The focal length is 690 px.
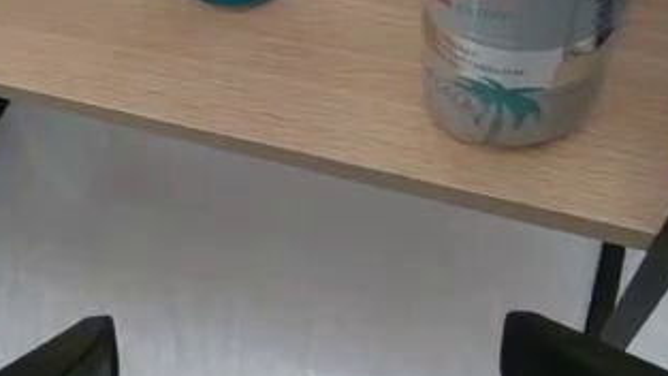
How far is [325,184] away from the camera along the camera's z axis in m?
0.413

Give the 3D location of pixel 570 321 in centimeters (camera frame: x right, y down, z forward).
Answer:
(11.6, 6.7, 35.5)

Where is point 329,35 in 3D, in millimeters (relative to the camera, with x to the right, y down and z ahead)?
(-3, -58, 273)

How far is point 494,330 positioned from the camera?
0.356 m

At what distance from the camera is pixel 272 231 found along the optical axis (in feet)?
1.310

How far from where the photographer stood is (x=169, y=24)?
28.7 cm

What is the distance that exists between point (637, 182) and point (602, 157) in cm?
1.3

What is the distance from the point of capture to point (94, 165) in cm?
43.9

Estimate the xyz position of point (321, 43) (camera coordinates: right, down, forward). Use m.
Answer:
(-0.006, -0.055, 0.272)

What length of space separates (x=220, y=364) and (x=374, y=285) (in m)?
0.093

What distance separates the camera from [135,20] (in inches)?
11.45

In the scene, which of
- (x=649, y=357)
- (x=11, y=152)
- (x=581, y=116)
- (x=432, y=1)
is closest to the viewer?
(x=432, y=1)

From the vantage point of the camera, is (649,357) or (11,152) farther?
(11,152)

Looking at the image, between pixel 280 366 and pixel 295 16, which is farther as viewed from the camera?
pixel 280 366

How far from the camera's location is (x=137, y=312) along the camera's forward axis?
380 mm

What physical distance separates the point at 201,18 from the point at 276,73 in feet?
0.152

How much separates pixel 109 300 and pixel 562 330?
331mm

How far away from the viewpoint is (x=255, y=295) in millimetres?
379

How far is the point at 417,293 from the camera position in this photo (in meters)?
0.370

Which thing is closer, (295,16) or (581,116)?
(581,116)

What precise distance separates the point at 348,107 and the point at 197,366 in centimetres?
18.1

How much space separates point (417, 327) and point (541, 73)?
0.629 ft

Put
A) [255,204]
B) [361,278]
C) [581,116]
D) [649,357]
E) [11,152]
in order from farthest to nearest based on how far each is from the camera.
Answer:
[11,152]
[255,204]
[361,278]
[649,357]
[581,116]
